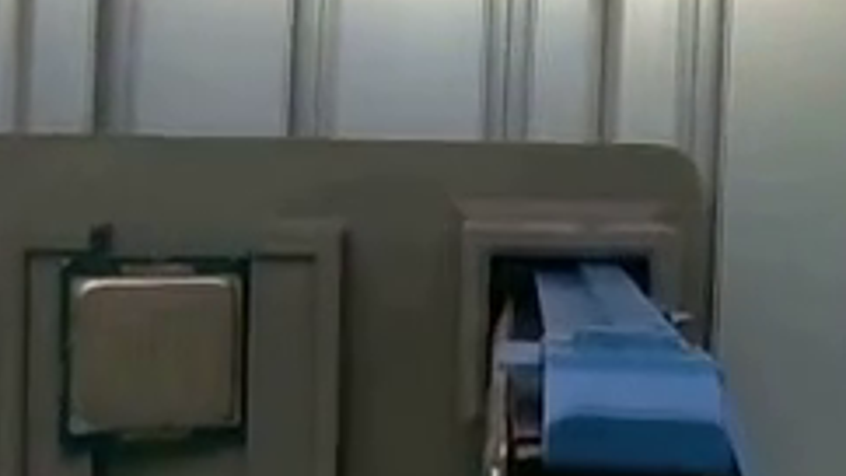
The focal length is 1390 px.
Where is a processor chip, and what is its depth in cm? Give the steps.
Position in the image: (155, 351)
Endpoints: (68, 353), (242, 353)
Span in the image = 242 - 68 = 174 px
Real span ≈ 3.3 cm
Distance = focal length × real span / span in the image = 1390 × 3.3 / 174 = 26.4 cm
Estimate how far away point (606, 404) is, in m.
0.126
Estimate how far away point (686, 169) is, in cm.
28.0
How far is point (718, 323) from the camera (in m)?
0.287
